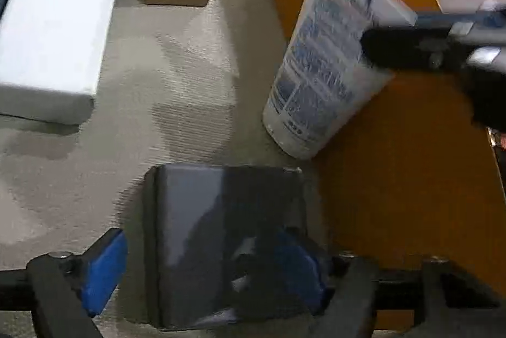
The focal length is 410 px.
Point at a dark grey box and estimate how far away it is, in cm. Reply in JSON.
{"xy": [227, 245], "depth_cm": 17.7}
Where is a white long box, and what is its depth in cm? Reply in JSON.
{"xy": [58, 16], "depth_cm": 19.3}
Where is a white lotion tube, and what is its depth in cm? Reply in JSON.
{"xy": [330, 54], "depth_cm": 17.0}
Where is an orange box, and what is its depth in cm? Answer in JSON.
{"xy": [396, 147], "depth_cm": 17.7}
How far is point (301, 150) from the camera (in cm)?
22.4
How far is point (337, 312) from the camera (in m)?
0.073
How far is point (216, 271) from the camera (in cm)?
17.2
